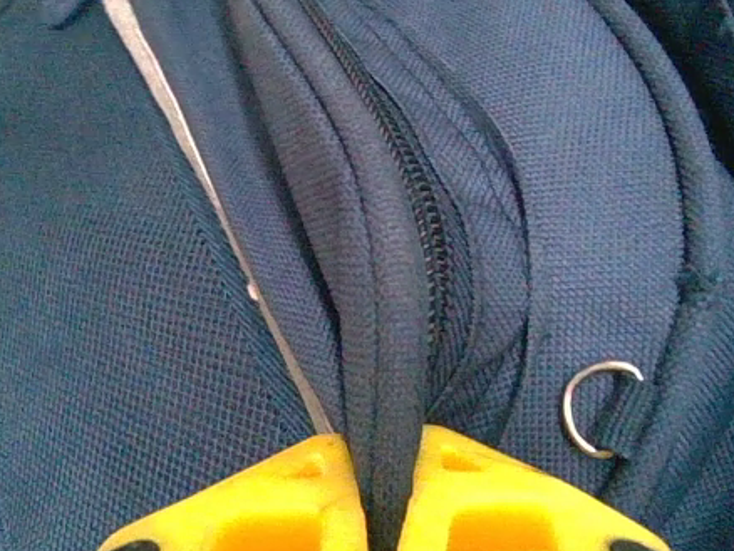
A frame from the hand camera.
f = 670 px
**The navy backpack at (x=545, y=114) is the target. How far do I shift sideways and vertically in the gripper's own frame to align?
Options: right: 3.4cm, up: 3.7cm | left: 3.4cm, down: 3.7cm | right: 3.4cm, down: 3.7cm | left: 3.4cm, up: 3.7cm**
right: 3.4cm, up: 3.7cm

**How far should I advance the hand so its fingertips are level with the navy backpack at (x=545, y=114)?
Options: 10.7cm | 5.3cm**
5.3cm

